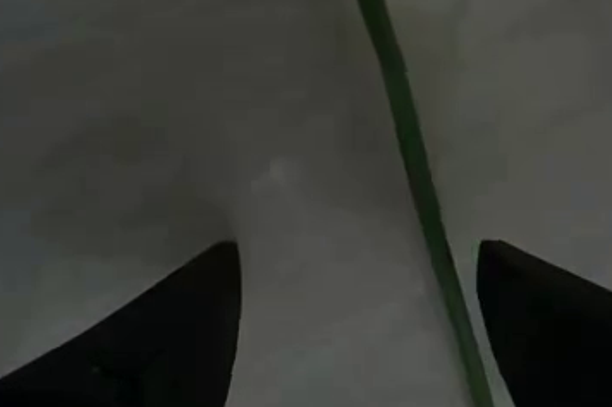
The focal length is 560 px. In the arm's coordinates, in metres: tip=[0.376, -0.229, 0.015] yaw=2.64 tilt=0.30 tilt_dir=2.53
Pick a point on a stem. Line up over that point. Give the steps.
Stem: pixel (410, 145)
Going straight down, the gripper lands at: (347, 244)
Offset right in the picture: about 0.014 m
Offset up in the picture: about 0.021 m
Picture right, in the arm's axes = (cos(yaw), sin(yaw)) = (cos(2.64), sin(2.64)) = (-0.877, 0.481)
Picture up, in the arm's axes = (-sin(yaw), cos(yaw)) = (-0.481, -0.877)
Move = offset right * picture right + offset up * picture up = 0.014 * (-0.877, 0.481) + 0.021 * (-0.481, -0.877) = (-0.022, -0.012) m
Goal = tip + move = (0.376, -0.229) + (-0.022, -0.012) = (0.354, -0.241) m
Distance to move = sqrt((-0.022)^2 + (-0.012)^2) = 0.025 m
Lined up before moving (within 0.02 m)? 0.025 >= 0.02, so no
